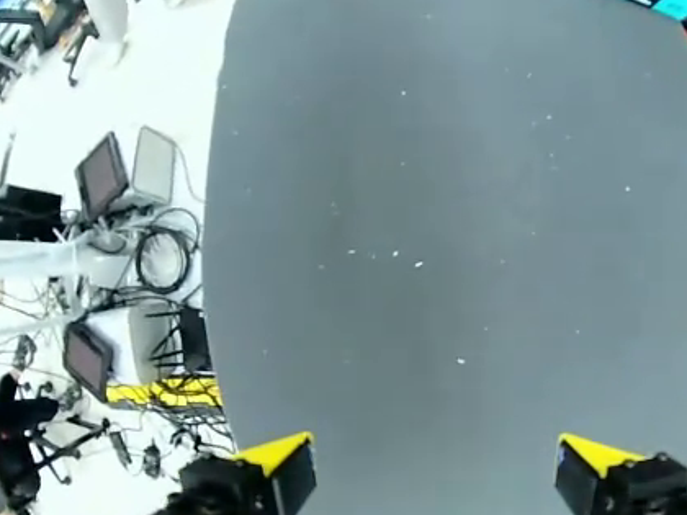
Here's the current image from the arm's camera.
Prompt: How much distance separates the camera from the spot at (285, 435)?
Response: 12.2 in

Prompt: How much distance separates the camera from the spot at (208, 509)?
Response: 2.5 in

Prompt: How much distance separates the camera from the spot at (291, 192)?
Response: 12.7 in

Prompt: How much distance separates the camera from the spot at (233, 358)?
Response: 12.8 in

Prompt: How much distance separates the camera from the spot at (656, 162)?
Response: 10.4 in

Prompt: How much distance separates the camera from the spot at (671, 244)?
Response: 10.1 in

